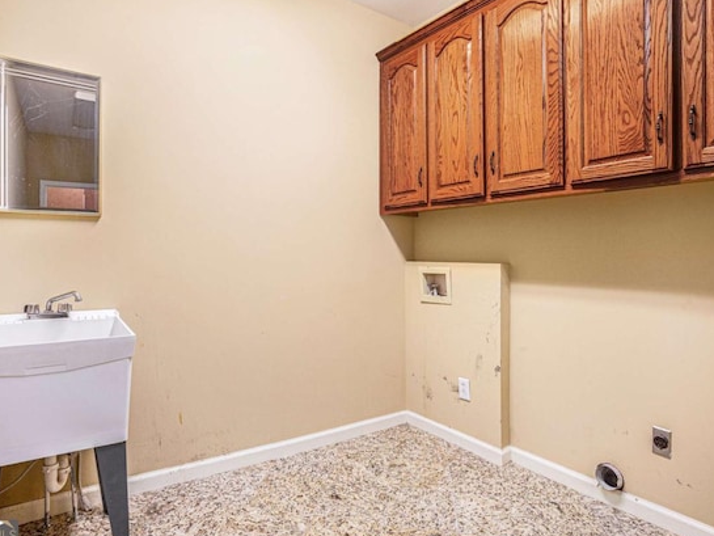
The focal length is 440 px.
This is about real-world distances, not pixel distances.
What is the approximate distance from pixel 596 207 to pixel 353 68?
4.95ft

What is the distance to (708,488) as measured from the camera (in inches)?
63.0

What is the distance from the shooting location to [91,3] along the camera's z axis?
1.78m

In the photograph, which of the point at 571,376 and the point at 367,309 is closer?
the point at 571,376

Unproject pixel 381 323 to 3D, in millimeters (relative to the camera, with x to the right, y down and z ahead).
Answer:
(150, 334, 2689)

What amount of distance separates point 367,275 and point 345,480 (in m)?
1.10

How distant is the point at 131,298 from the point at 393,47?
6.24ft

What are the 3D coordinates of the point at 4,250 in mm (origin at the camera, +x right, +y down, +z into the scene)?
(-1326, -64, 1658)

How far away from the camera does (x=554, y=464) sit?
81.5 inches

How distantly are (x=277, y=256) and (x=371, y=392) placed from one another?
3.31 feet

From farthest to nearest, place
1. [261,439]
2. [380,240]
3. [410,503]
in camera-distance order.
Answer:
1. [380,240]
2. [261,439]
3. [410,503]

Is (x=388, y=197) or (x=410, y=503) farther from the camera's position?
(x=388, y=197)

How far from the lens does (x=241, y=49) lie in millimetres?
2148

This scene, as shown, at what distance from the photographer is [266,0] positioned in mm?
2217

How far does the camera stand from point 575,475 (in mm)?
1979

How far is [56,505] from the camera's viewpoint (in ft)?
5.73

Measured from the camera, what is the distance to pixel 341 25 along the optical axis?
8.13ft

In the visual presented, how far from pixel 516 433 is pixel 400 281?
1066 millimetres

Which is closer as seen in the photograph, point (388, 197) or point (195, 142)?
point (195, 142)

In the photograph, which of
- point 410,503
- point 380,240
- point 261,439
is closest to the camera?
point 410,503

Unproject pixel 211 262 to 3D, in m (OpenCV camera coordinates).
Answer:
(-0.69, -0.02, 2.09)

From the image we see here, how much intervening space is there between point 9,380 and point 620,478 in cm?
219

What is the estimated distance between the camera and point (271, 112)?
7.38ft
